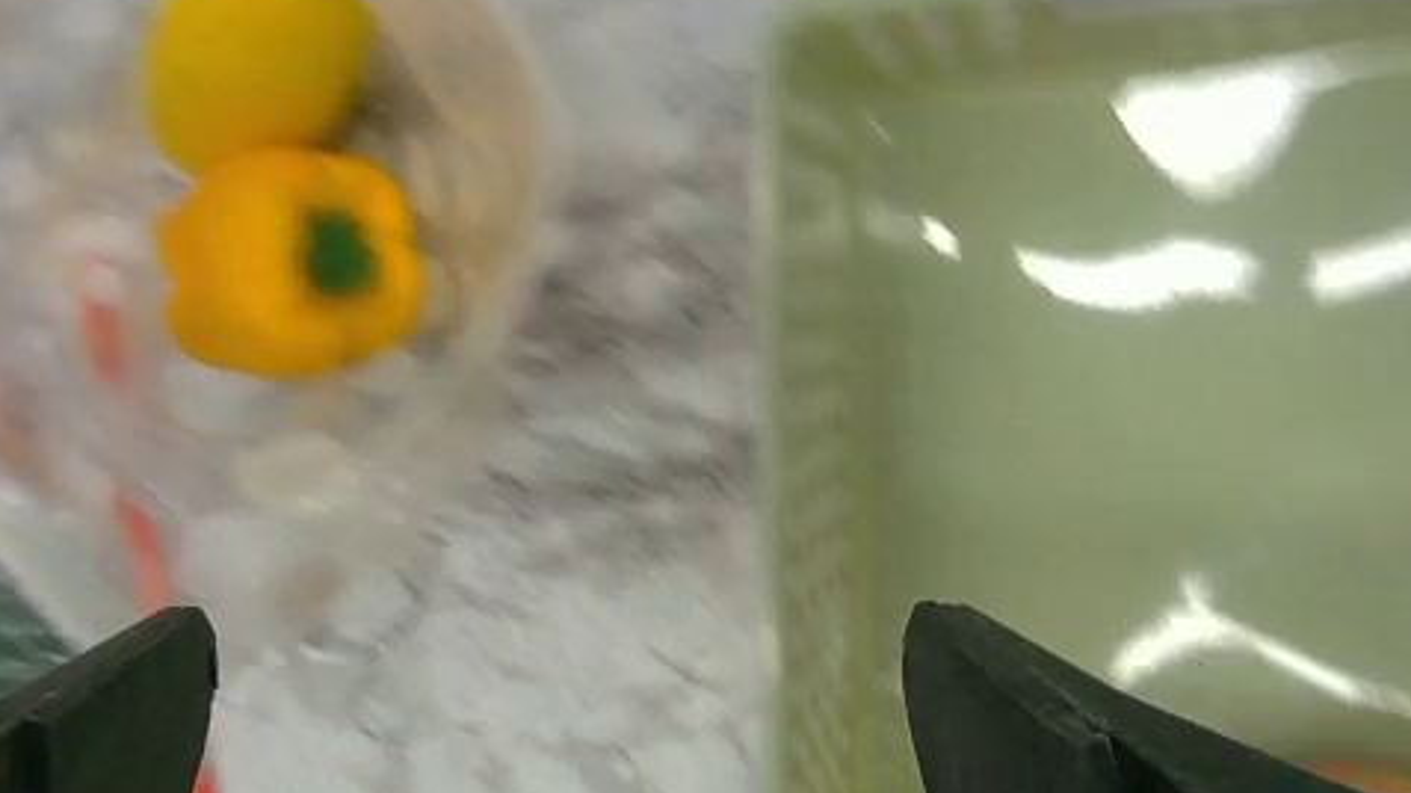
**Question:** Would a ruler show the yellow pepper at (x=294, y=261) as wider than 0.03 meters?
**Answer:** Yes

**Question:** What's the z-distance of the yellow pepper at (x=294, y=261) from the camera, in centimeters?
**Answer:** Roughly 34.6 centimeters

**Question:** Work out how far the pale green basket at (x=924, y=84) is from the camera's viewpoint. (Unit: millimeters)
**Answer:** Roughly 323 millimeters

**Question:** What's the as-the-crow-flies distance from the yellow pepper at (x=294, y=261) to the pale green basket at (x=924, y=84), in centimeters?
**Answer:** Roughly 18.8 centimeters

